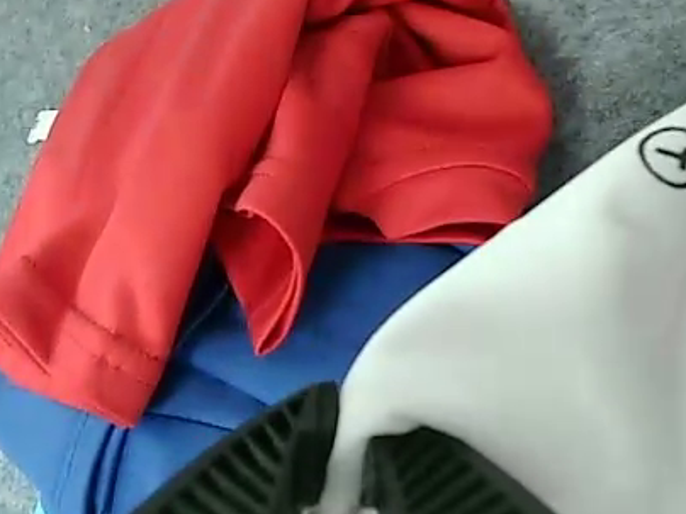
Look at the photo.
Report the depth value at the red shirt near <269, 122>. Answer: 21.7 centimeters.
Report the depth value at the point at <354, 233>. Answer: 23.1 centimeters.
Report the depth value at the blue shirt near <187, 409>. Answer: 20.5 centimeters.
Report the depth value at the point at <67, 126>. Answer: 29.3 centimeters.
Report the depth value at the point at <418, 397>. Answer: 12.2 centimeters.
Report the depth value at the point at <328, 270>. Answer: 22.5 centimeters.
